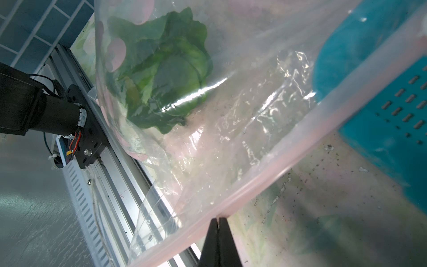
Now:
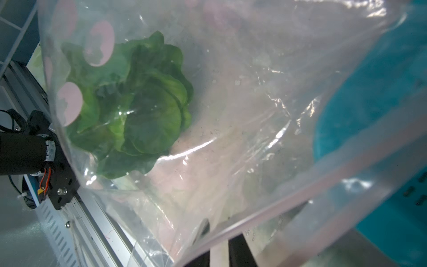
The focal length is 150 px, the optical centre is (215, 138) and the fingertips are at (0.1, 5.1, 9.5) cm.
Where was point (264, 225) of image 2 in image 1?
[266, 192]
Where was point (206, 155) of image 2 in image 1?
[218, 126]
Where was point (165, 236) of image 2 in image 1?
[172, 196]
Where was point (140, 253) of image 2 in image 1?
[147, 207]
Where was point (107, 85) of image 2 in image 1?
[145, 41]
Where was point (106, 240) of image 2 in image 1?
[120, 199]
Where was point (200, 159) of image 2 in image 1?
[213, 130]
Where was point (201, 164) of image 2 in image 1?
[213, 135]
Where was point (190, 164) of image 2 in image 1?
[202, 135]
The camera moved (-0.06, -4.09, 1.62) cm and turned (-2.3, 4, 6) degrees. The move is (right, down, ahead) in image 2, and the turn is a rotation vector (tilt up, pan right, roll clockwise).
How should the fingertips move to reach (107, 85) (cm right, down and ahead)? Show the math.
In image 1: (145, 41)
Lens distortion: small, but non-square pixels can throw off triangulation
Estimated depth ~ 14.4 cm
Right of the camera ~ -10.4 cm
Down from the camera ~ -4.7 cm
Offset = (right, down, depth) - fingertips = (-10.4, -4.7, 14.4) - (0.1, 5.1, 9.5) = (-10.5, -9.8, 4.9) cm
Between the fingers? no
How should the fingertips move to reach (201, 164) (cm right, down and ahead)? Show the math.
In image 1: (213, 135)
Lens distortion: small
With the camera's turn undone = (213, 135) rotated by (2.3, -4, -6) degrees = (202, 130)
Parallax in y = 130 - 164 = -34 px
Pixels from centre = 130 - 138 = -8 px
Depth = (focal length * move down - pixels from centre * move ahead) / parallax = (150 * (-4.09) - (-8) * 1.62) / (-34) = (-613.5 - (-12.96)) / (-34) = -600.54 / (-34) = 17.7 cm
Right of the camera ~ -1.7 cm
Down from the camera ~ 2.9 cm
Offset = (right, down, depth) - fingertips = (-1.7, 2.9, 17.7) - (0.1, 5.1, 9.5) = (-1.8, -2.2, 8.2) cm
Between the fingers? no
